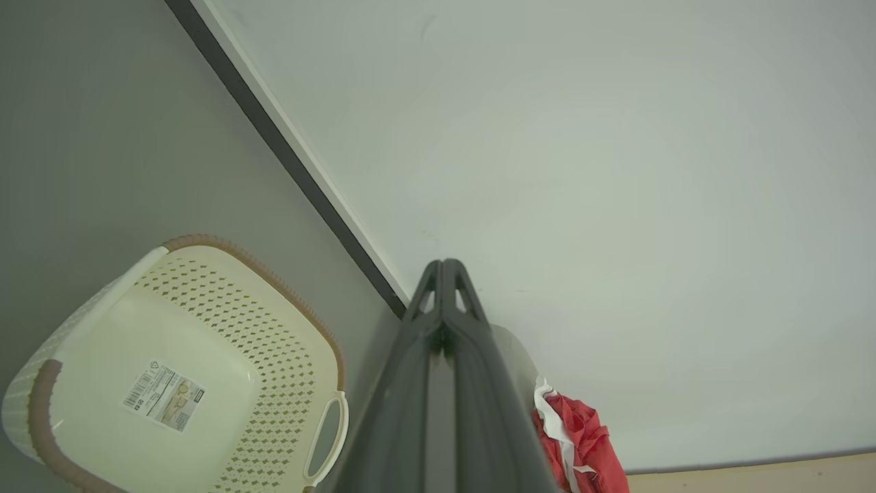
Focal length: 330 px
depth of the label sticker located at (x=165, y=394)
37.9 cm
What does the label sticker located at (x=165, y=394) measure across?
7.6 cm
